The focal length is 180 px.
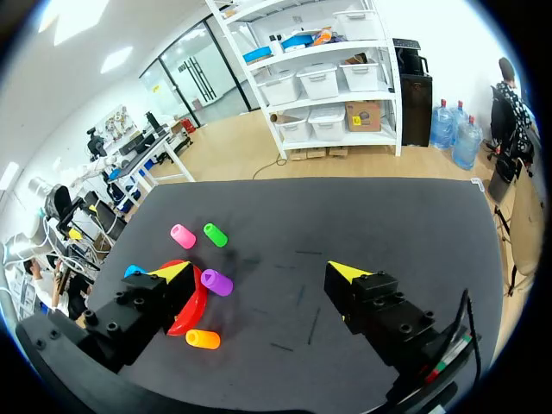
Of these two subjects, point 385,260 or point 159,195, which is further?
point 159,195

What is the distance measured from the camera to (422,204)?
0.249 metres

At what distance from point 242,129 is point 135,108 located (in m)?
3.378

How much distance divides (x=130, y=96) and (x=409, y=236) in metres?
5.547

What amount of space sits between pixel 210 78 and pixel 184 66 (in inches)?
29.94

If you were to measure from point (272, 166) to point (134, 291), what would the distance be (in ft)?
5.775

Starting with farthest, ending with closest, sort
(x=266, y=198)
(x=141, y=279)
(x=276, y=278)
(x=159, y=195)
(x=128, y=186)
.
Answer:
(x=128, y=186), (x=159, y=195), (x=266, y=198), (x=276, y=278), (x=141, y=279)

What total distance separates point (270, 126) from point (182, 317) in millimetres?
1529

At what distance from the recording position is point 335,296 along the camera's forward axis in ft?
0.289

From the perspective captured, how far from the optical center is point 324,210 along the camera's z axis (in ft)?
1.102

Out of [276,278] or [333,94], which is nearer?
[276,278]

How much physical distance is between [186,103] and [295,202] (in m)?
4.575

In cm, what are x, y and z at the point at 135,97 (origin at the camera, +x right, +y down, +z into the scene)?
(-344.7, -278.1, 331.9)

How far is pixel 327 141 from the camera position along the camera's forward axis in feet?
4.609

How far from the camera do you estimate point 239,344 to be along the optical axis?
0.723ft

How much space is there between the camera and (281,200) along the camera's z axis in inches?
15.58

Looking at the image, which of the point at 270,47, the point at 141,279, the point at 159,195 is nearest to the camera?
the point at 141,279

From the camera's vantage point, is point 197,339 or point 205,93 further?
point 205,93

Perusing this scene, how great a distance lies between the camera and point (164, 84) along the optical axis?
3363 mm

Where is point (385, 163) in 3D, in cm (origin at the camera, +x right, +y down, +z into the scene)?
(95.8, -30.7, 121.7)

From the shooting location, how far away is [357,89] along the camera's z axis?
3.299 feet

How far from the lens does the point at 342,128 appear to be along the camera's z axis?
1.285 meters

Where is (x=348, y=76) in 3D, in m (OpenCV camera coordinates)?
(0.580, -0.877, 0.954)
